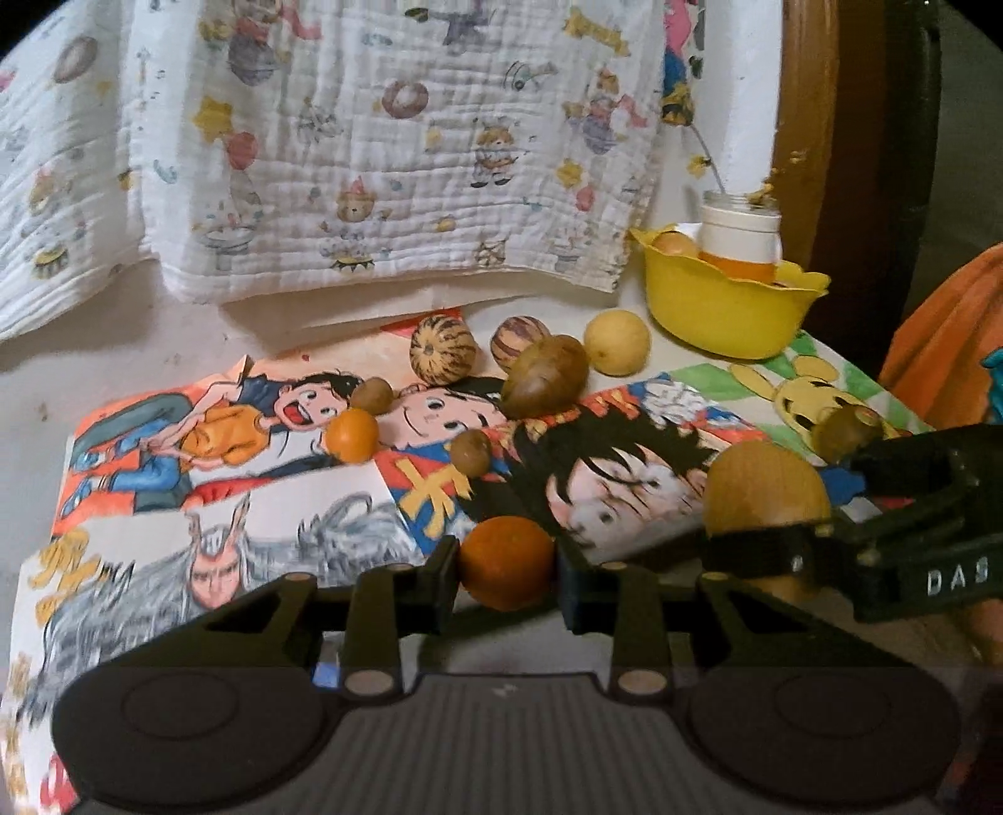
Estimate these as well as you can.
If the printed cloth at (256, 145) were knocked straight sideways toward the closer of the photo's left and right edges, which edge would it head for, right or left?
Left.

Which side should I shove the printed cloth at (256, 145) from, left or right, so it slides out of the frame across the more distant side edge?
Left.

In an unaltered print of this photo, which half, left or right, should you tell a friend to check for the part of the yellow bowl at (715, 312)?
Right.

